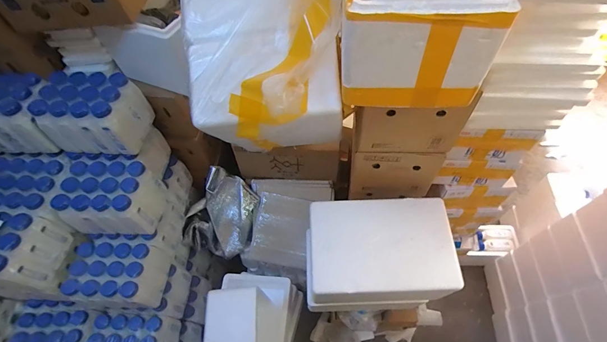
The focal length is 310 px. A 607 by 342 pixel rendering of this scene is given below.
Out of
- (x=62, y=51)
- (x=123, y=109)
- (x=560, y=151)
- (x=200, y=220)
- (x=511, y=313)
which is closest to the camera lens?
(x=123, y=109)

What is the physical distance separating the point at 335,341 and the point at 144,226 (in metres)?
0.948

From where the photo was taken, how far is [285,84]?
51.3 centimetres

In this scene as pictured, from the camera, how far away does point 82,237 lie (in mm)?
905

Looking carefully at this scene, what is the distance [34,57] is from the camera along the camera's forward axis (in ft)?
2.996

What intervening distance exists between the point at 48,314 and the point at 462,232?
1.305 m

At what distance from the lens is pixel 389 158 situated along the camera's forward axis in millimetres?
751

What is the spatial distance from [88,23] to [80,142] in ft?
0.918

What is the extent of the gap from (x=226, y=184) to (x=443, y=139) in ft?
2.344

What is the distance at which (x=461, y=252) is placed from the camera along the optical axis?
1112 millimetres

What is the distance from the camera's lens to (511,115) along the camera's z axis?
2.127 feet

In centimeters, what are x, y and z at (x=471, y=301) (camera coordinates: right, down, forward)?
(75.5, 58.6, 136.3)

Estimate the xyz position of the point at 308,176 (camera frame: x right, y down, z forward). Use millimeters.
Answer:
(21, 22, 1104)

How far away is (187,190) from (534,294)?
1300mm

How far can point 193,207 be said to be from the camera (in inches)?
42.44

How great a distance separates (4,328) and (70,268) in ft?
0.896

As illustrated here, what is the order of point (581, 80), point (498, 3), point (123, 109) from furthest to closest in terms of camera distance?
point (123, 109)
point (581, 80)
point (498, 3)

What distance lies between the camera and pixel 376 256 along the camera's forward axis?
0.722 meters

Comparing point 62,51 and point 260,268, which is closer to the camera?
point 62,51

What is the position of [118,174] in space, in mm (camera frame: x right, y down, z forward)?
(-462, 10, 810)

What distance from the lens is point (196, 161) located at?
1.096 metres

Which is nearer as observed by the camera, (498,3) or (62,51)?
(498,3)

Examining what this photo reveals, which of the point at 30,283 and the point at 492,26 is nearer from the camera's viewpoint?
the point at 492,26
